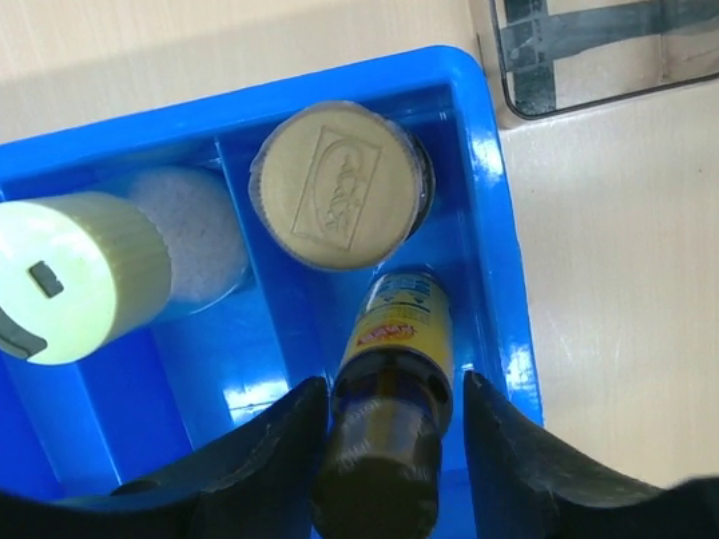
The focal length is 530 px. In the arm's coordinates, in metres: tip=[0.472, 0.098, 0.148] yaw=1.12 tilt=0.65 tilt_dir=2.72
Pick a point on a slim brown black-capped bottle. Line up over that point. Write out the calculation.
Slim brown black-capped bottle: at (376, 494)
Where the gripper would land: (394, 386)
Gap right in the picture ≈ -0.001 m
Gap up in the picture ≈ -0.007 m
Picture right, in the arm's axes = (cos(yaw), sin(yaw)) = (cos(1.12), sin(1.12)) = (0.436, 0.900)
Picture up, in the arm's axes = (-sin(yaw), cos(yaw)) = (-0.900, 0.436)
Move = gap right × picture right + gap up × picture up = -0.001 × (0.436, 0.900) + (-0.007) × (-0.900, 0.436) = (0.006, -0.004) m
Goal = tip + move = (0.472, 0.098) + (0.006, -0.004) = (0.478, 0.094) m
Length of the move = √(0.006² + (-0.004)²) = 0.007 m
Already lined up (within 0.02 m)? 0.007 < 0.02, so yes
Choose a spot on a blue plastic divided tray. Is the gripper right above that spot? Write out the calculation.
Blue plastic divided tray: at (79, 428)
Where the gripper would land: (394, 386)
Gap right in the picture ≈ -0.175 m
Gap up in the picture ≈ -0.065 m
Picture right, in the arm's axes = (cos(yaw), sin(yaw)) = (cos(1.12), sin(1.12)) = (0.436, 0.900)
Picture up, in the arm's axes = (-sin(yaw), cos(yaw)) = (-0.900, 0.436)
Move = gap right × picture right + gap up × picture up = -0.175 × (0.436, 0.900) + (-0.065) × (-0.900, 0.436) = (-0.018, -0.186) m
Goal = tip + move = (0.472, 0.098) + (-0.018, -0.186) = (0.454, -0.088) m
Length of the move = √((-0.018)² + (-0.186)²) = 0.187 m
Lined up (within 0.02 m)? 0.187 ≥ 0.02, so no
